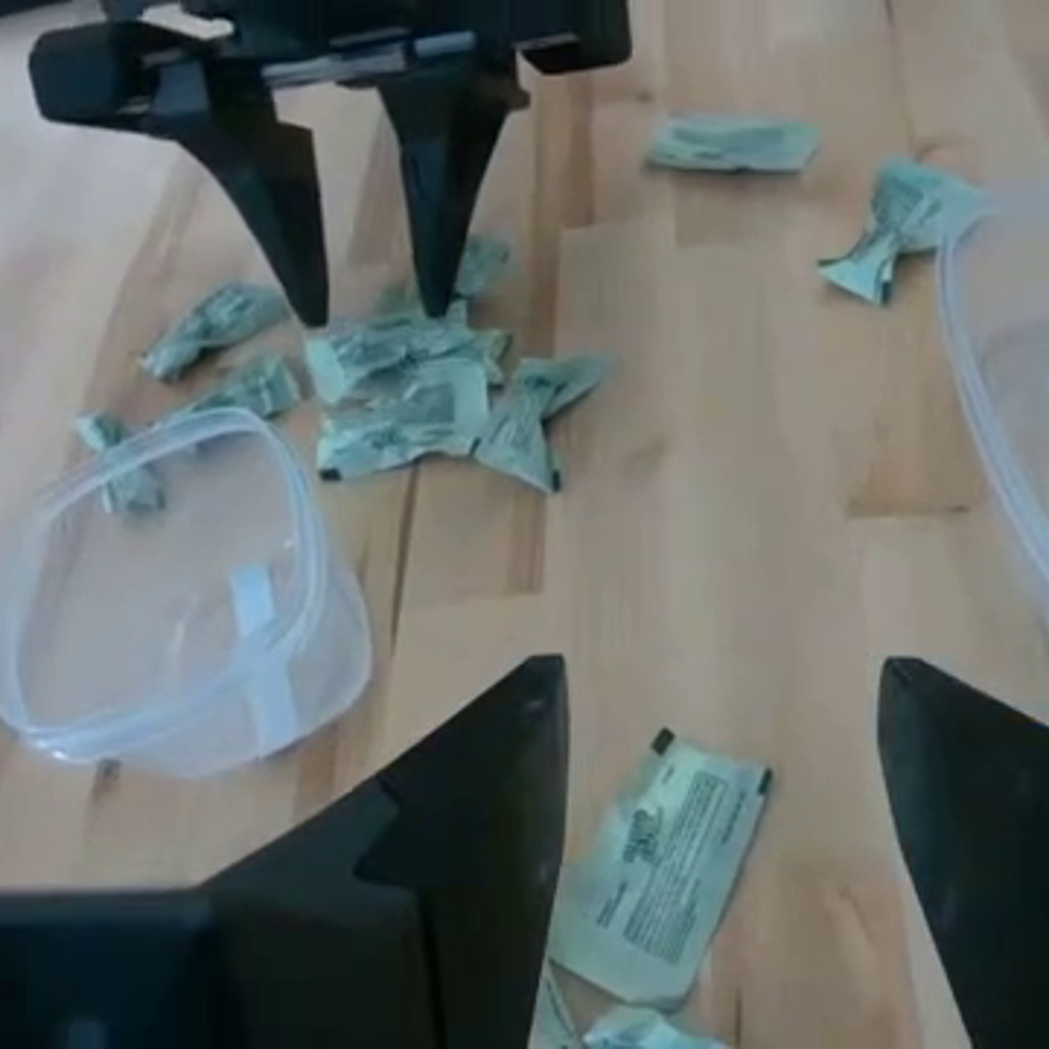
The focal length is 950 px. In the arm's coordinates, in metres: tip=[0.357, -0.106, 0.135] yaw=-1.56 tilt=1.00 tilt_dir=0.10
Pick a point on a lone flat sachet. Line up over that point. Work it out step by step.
Lone flat sachet: pixel (668, 855)
Going straight down, the gripper lands at: (767, 957)
Offset right in the image ≈ -0.021 m
Offset up in the image ≈ 0.022 m
Image right, in the arm's axes = (cos(yaw), sin(yaw)) = (cos(-1.56), sin(-1.56)) = (0.011, -1.000)
Image up, in the arm's axes = (-sin(yaw), cos(yaw)) = (1.000, 0.011)
Move = offset right × image right + offset up × image up = -0.021 × (0.011, -1.000) + 0.022 × (1.000, 0.011) = (0.022, 0.021) m
New position = tip + move = (0.357, -0.106) + (0.022, 0.021) = (0.379, -0.085) m
Distance to move = √(0.022² + 0.021²) = 0.030 m
Lined up to begin with (within 0.02 m)? 0.030 ≥ 0.02, so no
